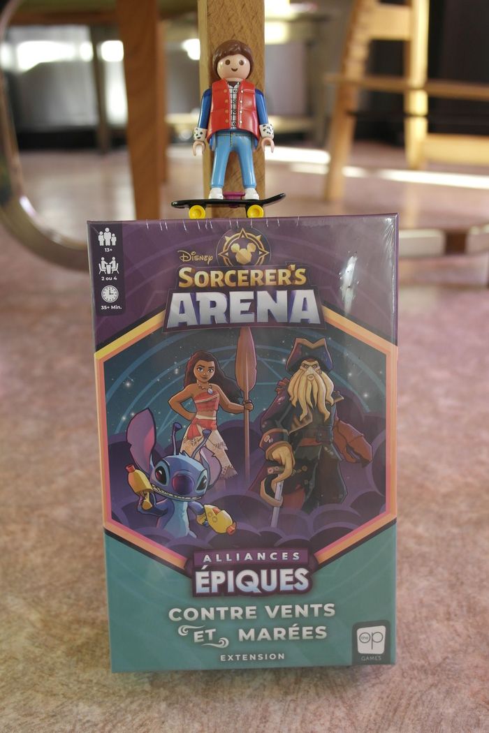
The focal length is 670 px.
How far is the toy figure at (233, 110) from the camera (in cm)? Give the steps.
Opposite edges: (224, 42), (223, 199)
True span ≈ 7.5 cm
Span in pixels = sqrt((224 - 223)^2 + (199 - 42)^2) = 157 px
Depth = focal length * true span / span in pixels = 670 * 7.5 / 157 = 32.0 cm
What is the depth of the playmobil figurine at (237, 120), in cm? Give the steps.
Opposite edges: (226, 41), (222, 199)
True span ≈ 7.5 cm
Span in pixels = sqrt((226 - 222)^2 + (199 - 41)^2) = 158 px
Depth = focal length * true span / span in pixels = 670 * 7.5 / 158 = 31.8 cm
